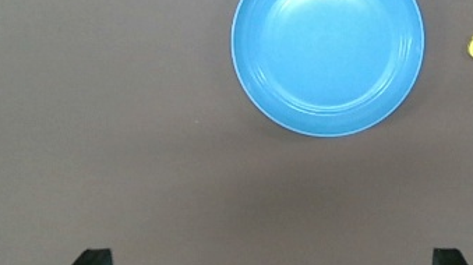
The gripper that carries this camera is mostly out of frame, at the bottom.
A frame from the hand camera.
[request] To grab the blue plate located at (327,42), do I steer left or right? Answer in a sentence.
[reply] The lateral correction needed for the blue plate located at (327,42) is to the right.
[request] Robot, how far forward along the gripper's axis is the blue plate located at (327,42) from your fingertips? Answer in a sentence.
[reply] Projected onto the approach axis, the distance from the fingertips to the blue plate located at (327,42) comes to 413 mm.
[request] Homework: given the wrist camera view, must the robot's hand move up or down to point directly at the blue plate located at (327,42)? Answer in a sentence.
[reply] Pointing the TCP at the blue plate located at (327,42) means moving it in the image up.
